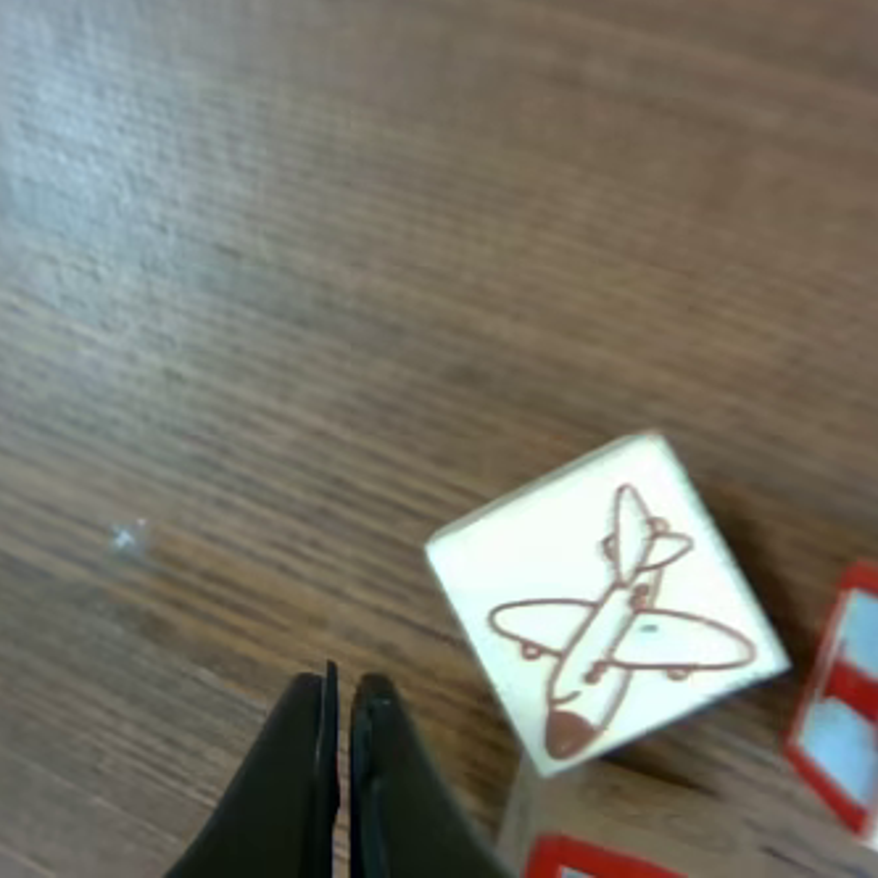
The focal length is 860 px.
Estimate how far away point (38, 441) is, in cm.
14.2
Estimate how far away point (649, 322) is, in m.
0.12
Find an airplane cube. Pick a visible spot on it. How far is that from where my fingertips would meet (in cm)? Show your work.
Where the fingertips would meet: pixel (341, 714), depth ≈ 9.5 cm
Airplane cube: pixel (602, 599), depth ≈ 9.5 cm
Ahead = object depth - fingertip depth = 9.5 - 9.5 = 0.0 cm
Right of the fingertips ≈ 2.9 cm
Down from the fingertips ≈ -1.3 cm
Straight-line distance = sqrt(ahead^2 + right^2 + down^2) = sqrt(0.0^2 + 2.9^2 + (-1.3)^2) = 3.2 cm
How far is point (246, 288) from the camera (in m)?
0.14
